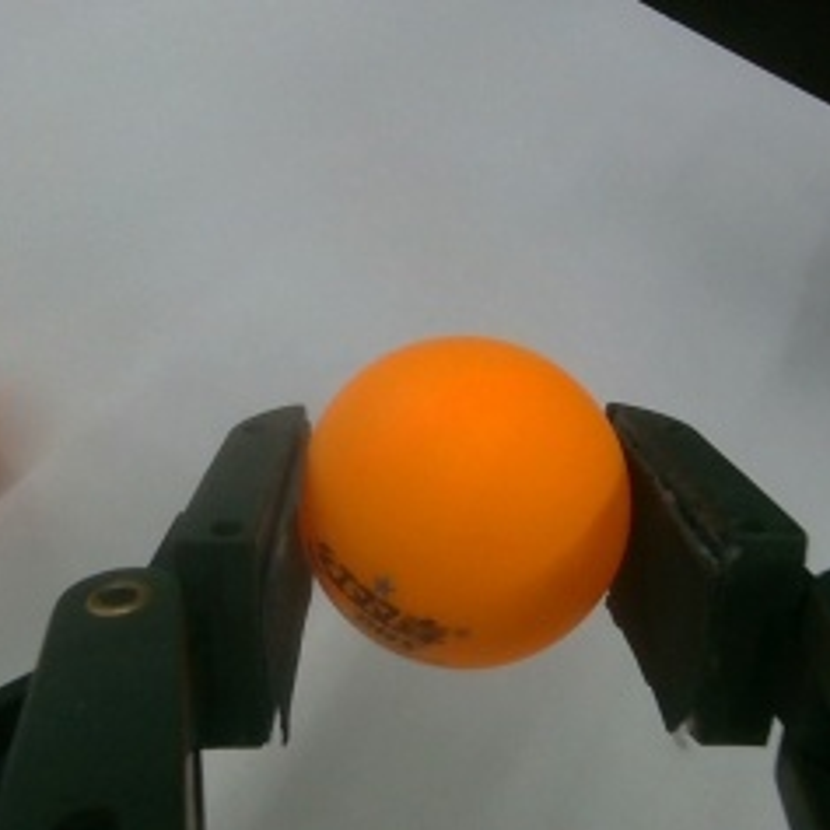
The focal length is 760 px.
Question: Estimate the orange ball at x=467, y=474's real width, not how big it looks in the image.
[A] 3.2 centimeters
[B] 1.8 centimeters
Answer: A

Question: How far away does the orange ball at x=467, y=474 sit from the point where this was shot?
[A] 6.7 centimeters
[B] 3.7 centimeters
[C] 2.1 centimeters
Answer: A

